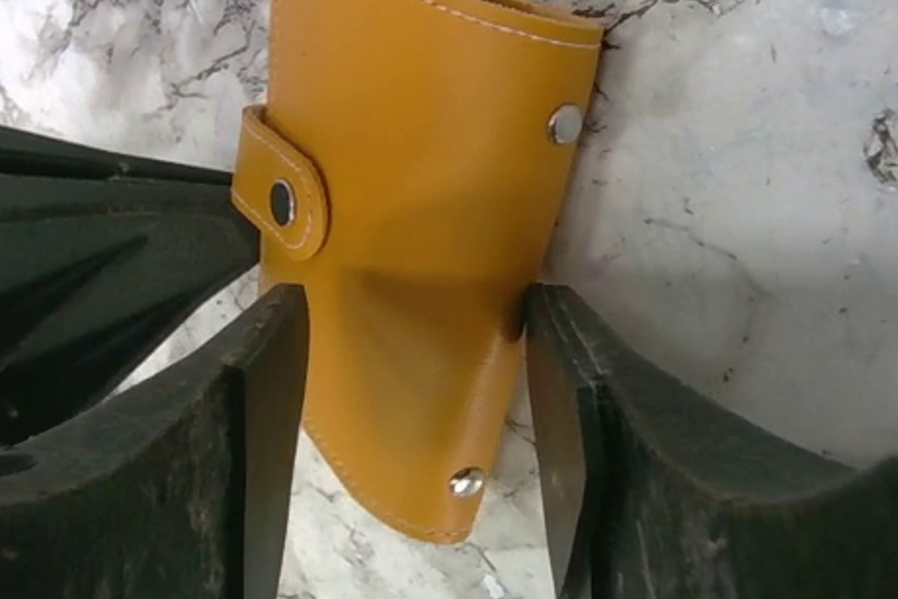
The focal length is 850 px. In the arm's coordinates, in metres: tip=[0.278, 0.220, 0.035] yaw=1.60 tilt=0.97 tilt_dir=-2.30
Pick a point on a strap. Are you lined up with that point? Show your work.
Strap: pixel (282, 199)
Spot straight below the gripper: (418, 301)
Error right in the picture ≈ -0.033 m
Error up in the picture ≈ 0.013 m
Picture right, in the arm's axes = (cos(yaw), sin(yaw)) = (cos(1.60), sin(1.60)) = (-0.029, 1.000)
Picture up, in the arm's axes = (-sin(yaw), cos(yaw)) = (-1.000, -0.029)
Move = error right × picture right + error up × picture up = -0.033 × (-0.029, 1.000) + 0.013 × (-1.000, -0.029) = (-0.012, -0.033) m
New position = tip + move = (0.278, 0.220) + (-0.012, -0.033) = (0.266, 0.187) m
Length of the move = √((-0.012)² + (-0.033)²) = 0.035 m
Lined up (within 0.02 m)? 0.035 ≥ 0.02, so no
